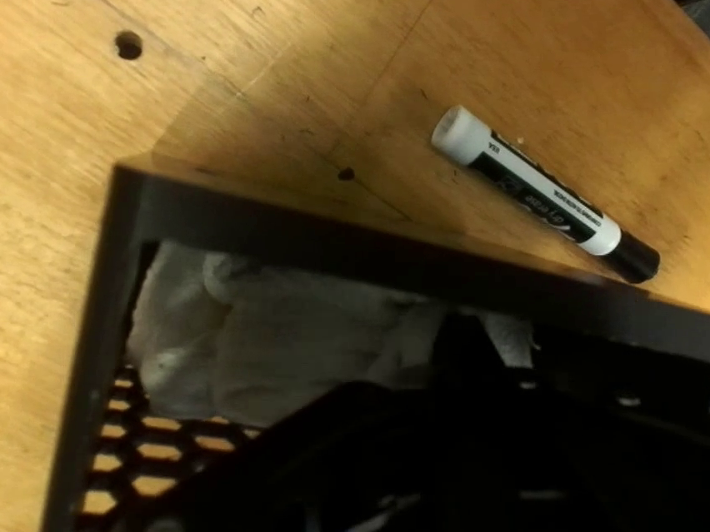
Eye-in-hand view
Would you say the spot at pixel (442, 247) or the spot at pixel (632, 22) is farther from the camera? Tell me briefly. The spot at pixel (632, 22), by depth.
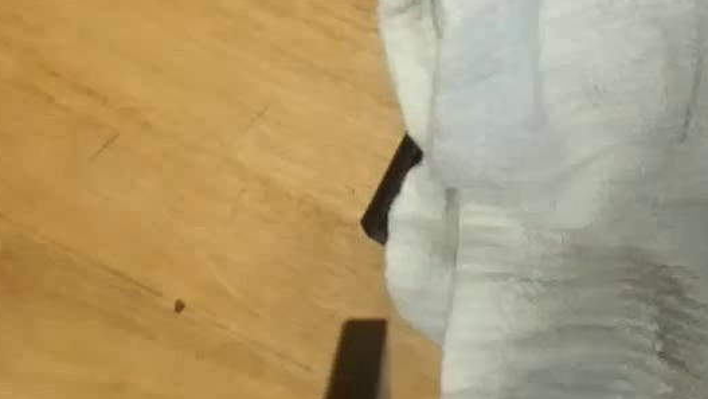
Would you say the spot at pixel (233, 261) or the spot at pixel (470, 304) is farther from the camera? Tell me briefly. The spot at pixel (233, 261), by depth.
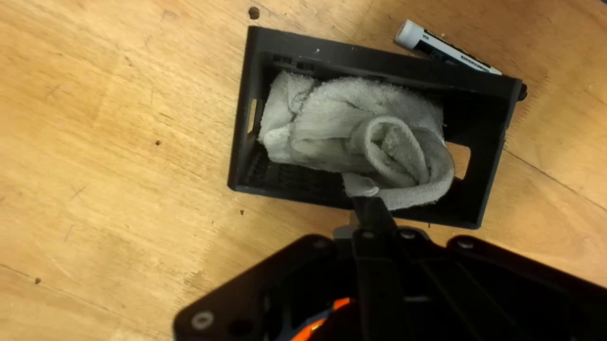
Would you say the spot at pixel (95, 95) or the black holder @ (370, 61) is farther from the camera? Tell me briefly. The spot at pixel (95, 95), by depth.
